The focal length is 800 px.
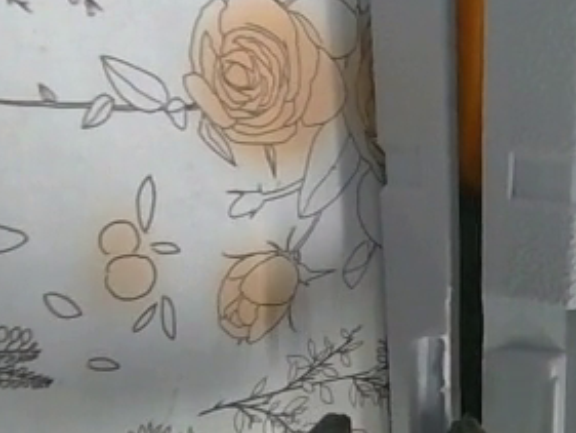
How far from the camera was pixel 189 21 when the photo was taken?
137mm

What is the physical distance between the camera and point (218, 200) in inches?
5.65

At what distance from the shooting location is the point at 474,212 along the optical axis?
0.15 m

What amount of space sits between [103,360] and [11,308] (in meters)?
0.02

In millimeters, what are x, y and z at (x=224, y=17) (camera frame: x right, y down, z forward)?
(-10, -32, 141)

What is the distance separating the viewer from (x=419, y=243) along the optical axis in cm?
15.2

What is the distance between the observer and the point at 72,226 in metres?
0.13

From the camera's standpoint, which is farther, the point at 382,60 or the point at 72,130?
the point at 382,60

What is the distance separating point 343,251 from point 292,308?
1.7cm

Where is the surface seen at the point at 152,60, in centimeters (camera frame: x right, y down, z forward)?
(-2.1, -2.4, 13.4)

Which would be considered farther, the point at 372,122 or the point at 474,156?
the point at 372,122

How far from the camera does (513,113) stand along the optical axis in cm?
12.9

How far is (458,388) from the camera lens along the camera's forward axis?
0.497 ft

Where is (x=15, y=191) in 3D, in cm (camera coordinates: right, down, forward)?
(-3.8, -0.3, 12.2)

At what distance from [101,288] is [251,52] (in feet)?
0.16

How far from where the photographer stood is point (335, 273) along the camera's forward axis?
6.37 inches

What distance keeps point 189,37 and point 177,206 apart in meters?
0.03

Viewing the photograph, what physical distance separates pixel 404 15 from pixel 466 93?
0.056 feet

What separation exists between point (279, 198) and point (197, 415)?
1.67 inches

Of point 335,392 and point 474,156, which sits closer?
point 474,156

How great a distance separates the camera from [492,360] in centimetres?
14.1
